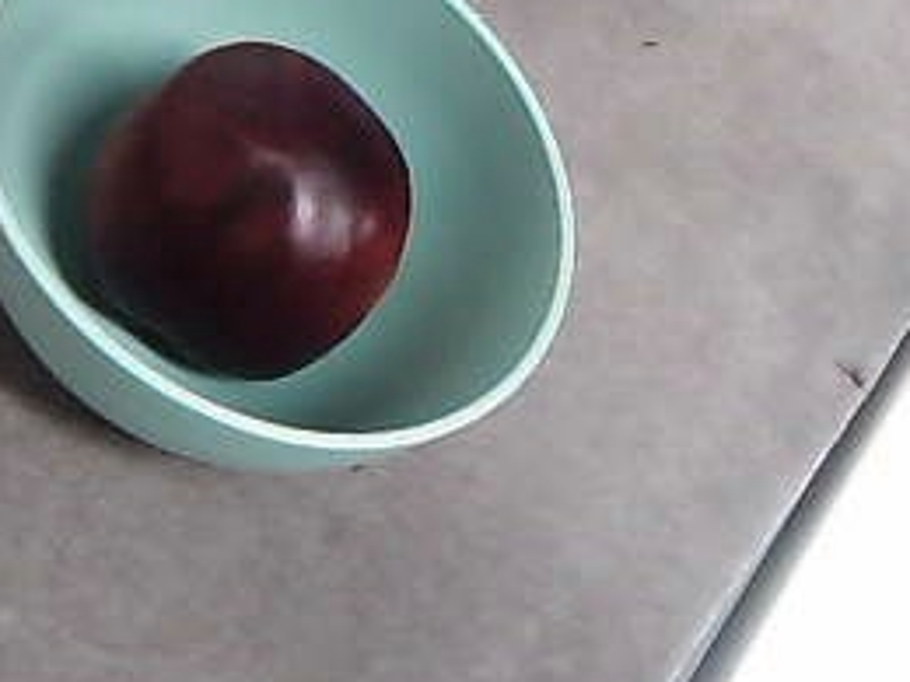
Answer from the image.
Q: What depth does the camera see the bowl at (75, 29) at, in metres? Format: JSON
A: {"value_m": 0.314}
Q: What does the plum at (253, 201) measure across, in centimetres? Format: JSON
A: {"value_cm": 5.7}
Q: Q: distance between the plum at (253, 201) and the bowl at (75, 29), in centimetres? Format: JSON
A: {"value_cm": 6.0}
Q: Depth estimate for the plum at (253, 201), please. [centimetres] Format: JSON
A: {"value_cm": 28.7}
